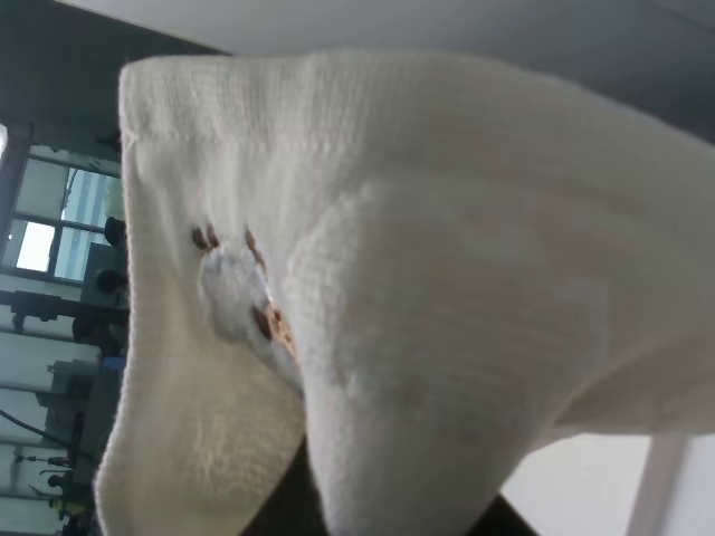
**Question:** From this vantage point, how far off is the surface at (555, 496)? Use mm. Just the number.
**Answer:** 380

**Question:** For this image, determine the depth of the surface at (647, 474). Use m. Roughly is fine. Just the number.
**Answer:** 0.32

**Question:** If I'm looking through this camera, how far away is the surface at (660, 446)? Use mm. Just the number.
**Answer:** 319

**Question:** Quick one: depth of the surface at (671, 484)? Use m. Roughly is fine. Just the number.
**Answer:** 0.31

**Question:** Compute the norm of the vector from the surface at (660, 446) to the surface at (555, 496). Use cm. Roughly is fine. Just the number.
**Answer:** 8

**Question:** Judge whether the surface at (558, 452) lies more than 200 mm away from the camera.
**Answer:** yes

